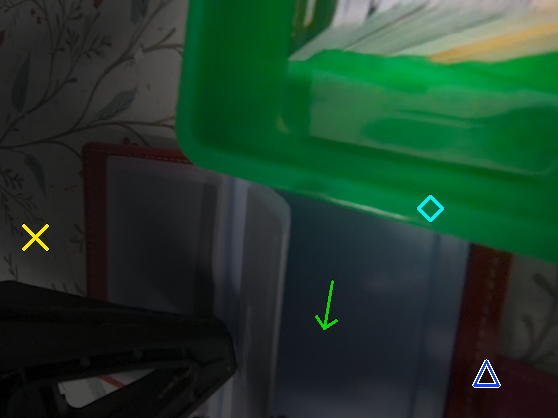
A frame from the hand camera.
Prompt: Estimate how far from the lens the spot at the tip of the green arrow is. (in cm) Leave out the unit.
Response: 12.4

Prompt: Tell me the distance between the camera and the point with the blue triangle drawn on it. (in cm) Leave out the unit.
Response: 10.9

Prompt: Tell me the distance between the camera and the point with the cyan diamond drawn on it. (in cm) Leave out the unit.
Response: 7.8

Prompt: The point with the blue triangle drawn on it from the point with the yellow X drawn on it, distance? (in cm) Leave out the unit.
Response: 21.3

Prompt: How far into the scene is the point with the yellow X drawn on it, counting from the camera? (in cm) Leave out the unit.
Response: 20.8

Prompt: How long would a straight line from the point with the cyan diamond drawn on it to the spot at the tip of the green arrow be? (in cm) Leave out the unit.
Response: 5.9

